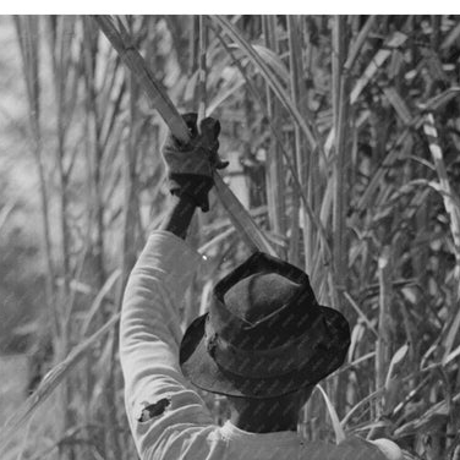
**Determine whether the work glove at (193, 160) is located at a distance greater than 4.7 meters from the camera.**
no

**What distance separates the shirt sleeve at (157, 344) from the felt hat at (263, 333)? (Unit: m)**
It's about 0.31 meters.

**Quick one: the point at (69, 170) or the shirt sleeve at (157, 344), which is farther out from the camera?**
The point at (69, 170) is the farther one.

**Distance from camera to the point at (55, 164): does it exceed 9 meters?**
no

**Which one's further back, the point at (251, 170) or the felt hat at (263, 333)?**
The point at (251, 170).

